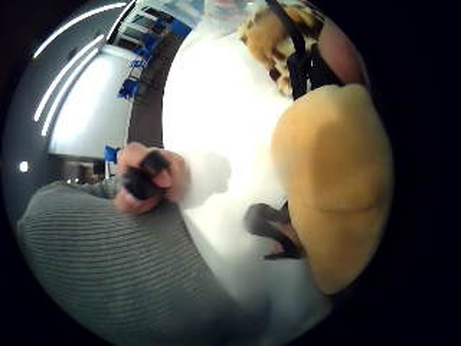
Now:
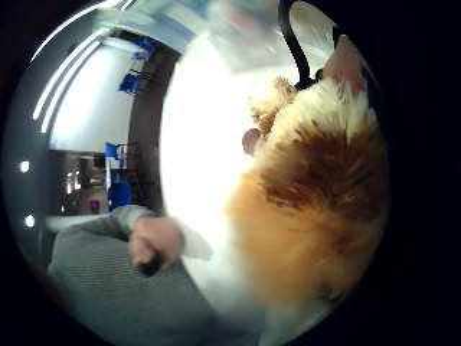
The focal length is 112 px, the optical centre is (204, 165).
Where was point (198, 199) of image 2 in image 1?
[201, 113]
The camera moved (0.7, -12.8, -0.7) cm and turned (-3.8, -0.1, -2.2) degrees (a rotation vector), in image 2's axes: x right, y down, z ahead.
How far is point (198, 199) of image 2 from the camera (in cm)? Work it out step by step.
Same point in image 1: (201, 113)
Lens distortion: small
Without the rotation = (201, 113) rotated by (3.8, 0.1, 2.2) degrees = (203, 104)
Shift in y = 104 - 199 = -95 px
Pixels from centre = 104 - 165 = -61 px
Depth = (focal length * move down - pixels from centre * move ahead) / shift = (112 * (-12.8) - (-61) * (-0.7)) / (-95) = (-1433.6 - 42.7) / (-95) = -1476.3 / (-95) = 15.5 cm
